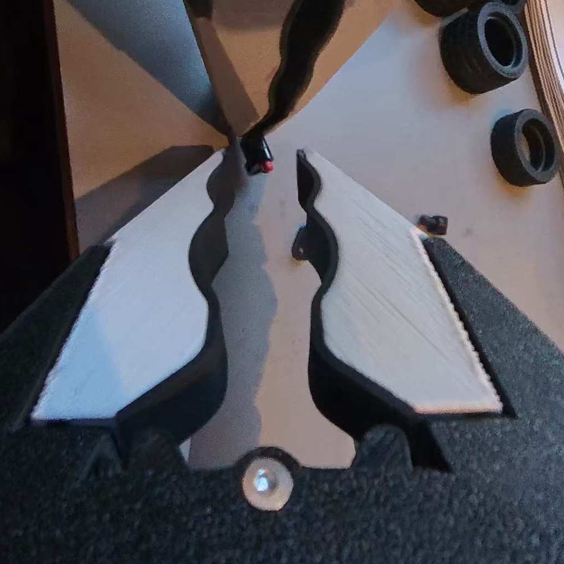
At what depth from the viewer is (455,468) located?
6.3cm

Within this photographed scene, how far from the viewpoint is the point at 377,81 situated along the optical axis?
0.198 m

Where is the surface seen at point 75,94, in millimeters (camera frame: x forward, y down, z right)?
(134, -62, -67)

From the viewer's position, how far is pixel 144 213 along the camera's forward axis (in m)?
0.102

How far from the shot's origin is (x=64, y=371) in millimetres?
71

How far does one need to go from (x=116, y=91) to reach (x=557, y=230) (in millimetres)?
257

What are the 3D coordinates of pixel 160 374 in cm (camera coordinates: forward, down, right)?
(7.2, 1.3, -1.9)

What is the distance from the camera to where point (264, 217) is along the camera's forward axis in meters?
0.170

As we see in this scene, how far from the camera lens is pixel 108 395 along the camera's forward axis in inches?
2.71

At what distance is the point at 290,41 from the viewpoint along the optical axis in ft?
0.399

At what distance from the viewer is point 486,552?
0.174 ft

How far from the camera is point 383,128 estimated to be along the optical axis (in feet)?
0.656

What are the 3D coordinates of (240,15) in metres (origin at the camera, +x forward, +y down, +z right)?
(0.093, -0.062, -0.010)
